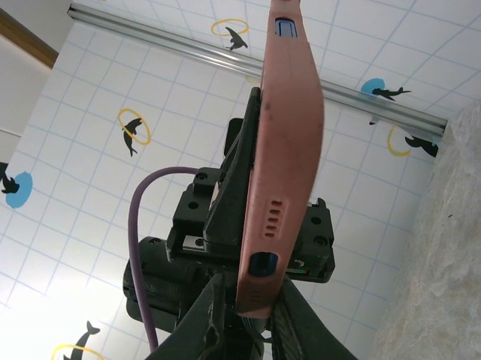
To reach where the pink case located at 291,121 sits, must the blue side button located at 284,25 move closer to the camera or farther from the camera? Closer.
in the photo, does the blue side button have to go down or up to get to the pink case located at 291,121? Down.
